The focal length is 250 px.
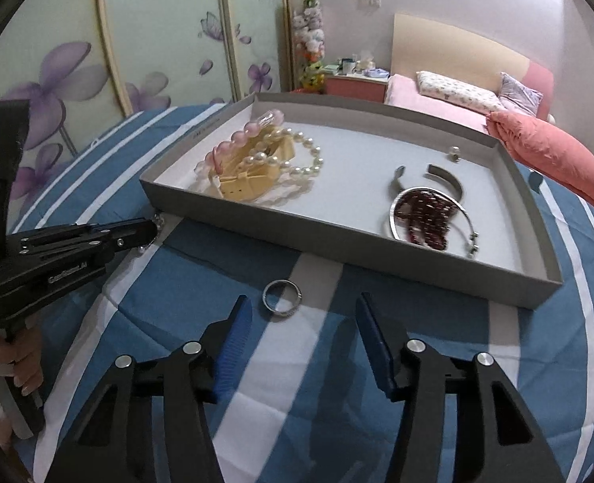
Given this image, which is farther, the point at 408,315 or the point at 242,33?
the point at 242,33

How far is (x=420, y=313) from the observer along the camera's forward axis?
12.4 cm

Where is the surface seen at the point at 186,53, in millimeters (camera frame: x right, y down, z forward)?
(-564, -931, 865)

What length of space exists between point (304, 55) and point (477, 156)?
1957 mm

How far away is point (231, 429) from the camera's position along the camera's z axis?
91 millimetres

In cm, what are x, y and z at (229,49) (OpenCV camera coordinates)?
(-41.6, -114.9, 110.1)

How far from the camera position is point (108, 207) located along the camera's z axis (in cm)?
20.9

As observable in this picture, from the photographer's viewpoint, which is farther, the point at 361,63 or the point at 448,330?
the point at 361,63

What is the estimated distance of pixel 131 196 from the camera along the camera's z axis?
21.6 cm

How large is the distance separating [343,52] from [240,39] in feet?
3.01

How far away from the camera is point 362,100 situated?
9.89 inches

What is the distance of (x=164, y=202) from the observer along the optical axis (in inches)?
7.02

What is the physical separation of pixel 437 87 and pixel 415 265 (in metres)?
1.68

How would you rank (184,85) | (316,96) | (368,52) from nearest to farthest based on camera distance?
(316,96)
(184,85)
(368,52)

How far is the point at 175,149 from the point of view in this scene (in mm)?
202

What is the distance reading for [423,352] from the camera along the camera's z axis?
0.222 ft

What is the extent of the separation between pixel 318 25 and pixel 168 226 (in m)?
2.03

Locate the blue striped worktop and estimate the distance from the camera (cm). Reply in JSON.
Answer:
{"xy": [178, 282], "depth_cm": 14.8}

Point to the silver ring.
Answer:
(282, 296)
